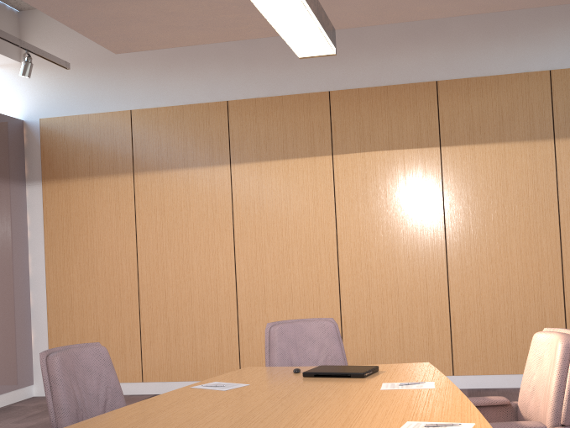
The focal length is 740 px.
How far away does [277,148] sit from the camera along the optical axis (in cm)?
772

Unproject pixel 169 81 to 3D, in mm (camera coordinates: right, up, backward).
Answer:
(-1230, 1402, -8053)

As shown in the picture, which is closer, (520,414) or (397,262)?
(520,414)

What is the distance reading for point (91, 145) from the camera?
27.0ft

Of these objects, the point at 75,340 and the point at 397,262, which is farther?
the point at 75,340

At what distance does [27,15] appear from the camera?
8495 mm

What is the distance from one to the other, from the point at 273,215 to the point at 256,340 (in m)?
1.29

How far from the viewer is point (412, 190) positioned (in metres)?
7.37

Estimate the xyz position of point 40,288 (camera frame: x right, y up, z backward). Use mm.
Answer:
(-2673, -822, -8282)

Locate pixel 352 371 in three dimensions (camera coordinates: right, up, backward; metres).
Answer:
(0.33, -0.76, -3.57)

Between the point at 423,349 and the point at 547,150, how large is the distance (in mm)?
2271

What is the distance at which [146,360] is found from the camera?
7.94m

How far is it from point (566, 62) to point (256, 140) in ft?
10.4

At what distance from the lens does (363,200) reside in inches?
295

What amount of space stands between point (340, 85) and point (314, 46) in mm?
3863

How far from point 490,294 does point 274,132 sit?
2730mm

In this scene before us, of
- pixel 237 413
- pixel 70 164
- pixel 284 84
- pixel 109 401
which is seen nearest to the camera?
pixel 237 413

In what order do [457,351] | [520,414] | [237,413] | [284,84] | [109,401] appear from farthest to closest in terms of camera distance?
[284,84]
[457,351]
[109,401]
[520,414]
[237,413]

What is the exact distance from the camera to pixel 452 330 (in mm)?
7206

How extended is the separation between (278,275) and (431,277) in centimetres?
156

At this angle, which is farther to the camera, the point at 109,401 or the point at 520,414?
the point at 109,401

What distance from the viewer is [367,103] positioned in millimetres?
7524

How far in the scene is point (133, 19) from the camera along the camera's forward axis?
5.40 meters
